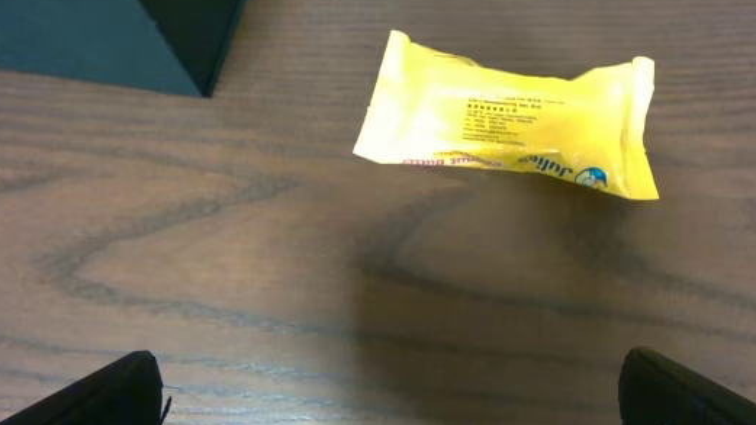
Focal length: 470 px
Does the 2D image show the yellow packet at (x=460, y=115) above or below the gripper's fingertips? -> The yellow packet at (x=460, y=115) appears above the gripper's fingertips in the 2D image.
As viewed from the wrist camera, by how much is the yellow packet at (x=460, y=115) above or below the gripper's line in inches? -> Just 1.0 inches up.
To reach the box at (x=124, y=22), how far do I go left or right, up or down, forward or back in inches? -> 4.1 inches to the left, 2.5 inches up and 5.1 inches forward to get there.
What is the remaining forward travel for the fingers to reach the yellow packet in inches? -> 5.1 inches in the pointing direction.
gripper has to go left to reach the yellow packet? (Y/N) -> N
